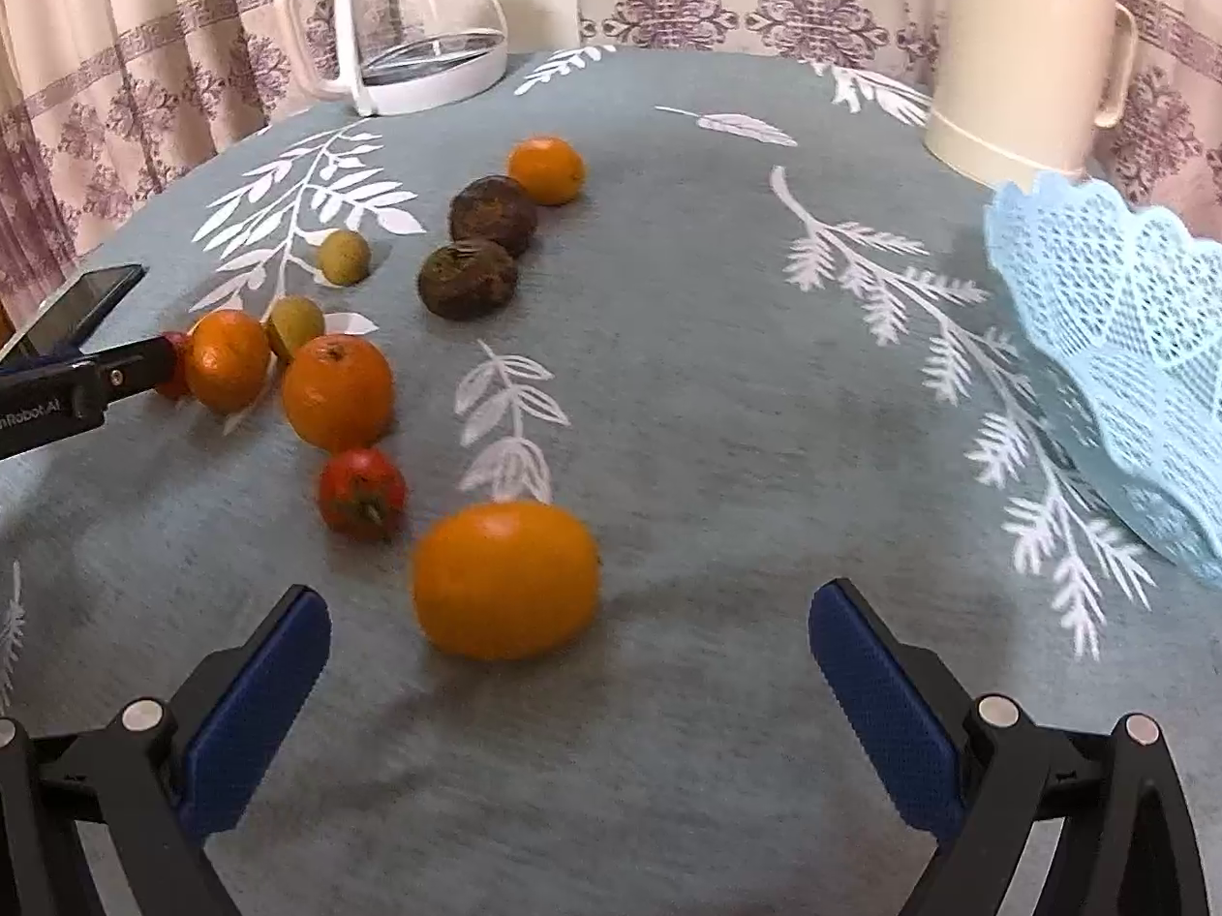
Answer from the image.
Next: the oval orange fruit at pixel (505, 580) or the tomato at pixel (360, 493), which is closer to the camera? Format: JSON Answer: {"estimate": "oval orange fruit"}
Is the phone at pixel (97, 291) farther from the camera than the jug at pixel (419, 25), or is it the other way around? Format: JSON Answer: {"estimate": "jug"}
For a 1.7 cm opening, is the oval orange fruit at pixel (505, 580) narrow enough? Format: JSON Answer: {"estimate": false}
